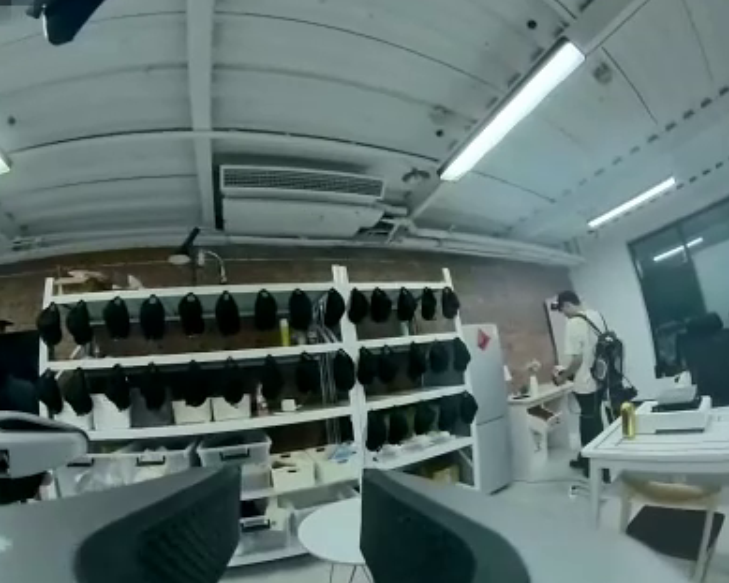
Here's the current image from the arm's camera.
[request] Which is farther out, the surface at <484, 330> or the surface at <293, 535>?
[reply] The surface at <484, 330>
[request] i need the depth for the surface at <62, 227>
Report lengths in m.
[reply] Approximately 1.78 metres
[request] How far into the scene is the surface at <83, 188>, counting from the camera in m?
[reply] Approximately 1.55 metres
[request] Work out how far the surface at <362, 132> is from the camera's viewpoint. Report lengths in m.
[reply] Approximately 1.97 metres
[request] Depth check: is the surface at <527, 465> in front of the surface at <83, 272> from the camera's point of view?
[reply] Nope
